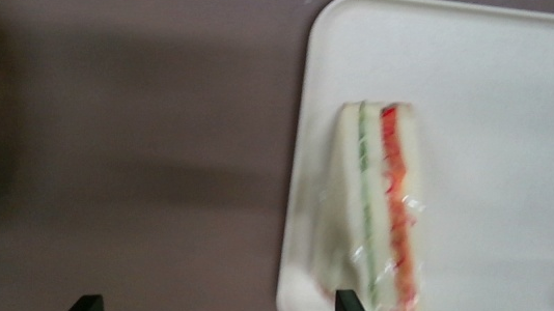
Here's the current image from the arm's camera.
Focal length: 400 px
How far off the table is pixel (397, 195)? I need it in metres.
Around 0.084 m
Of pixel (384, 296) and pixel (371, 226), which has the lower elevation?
Pixel (371, 226)
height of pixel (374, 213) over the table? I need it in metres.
Around 0.092 m
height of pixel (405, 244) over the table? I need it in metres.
Around 0.107 m
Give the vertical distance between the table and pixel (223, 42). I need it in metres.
Around 0.000 m
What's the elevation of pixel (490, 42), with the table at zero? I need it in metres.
Around 0.000 m
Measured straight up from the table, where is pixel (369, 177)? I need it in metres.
Around 0.073 m
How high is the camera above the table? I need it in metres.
Around 0.286 m
